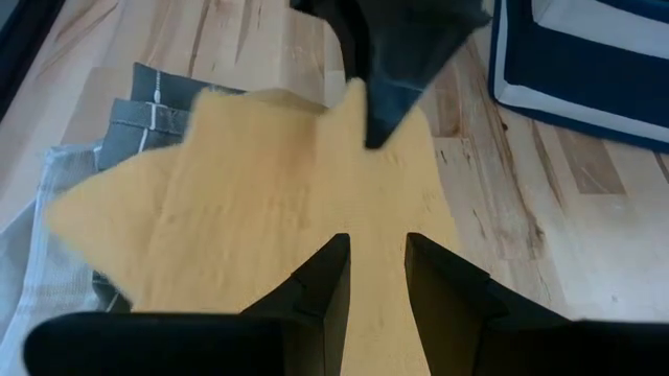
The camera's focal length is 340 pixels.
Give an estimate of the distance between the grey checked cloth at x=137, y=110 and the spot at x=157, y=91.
Around 2.0cm.
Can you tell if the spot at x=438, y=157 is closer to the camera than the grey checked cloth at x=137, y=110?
no
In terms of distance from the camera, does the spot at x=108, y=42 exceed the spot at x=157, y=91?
yes
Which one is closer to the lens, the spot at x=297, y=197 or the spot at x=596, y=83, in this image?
That would be the spot at x=297, y=197.
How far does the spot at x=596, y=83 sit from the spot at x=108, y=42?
It's about 45.5cm.
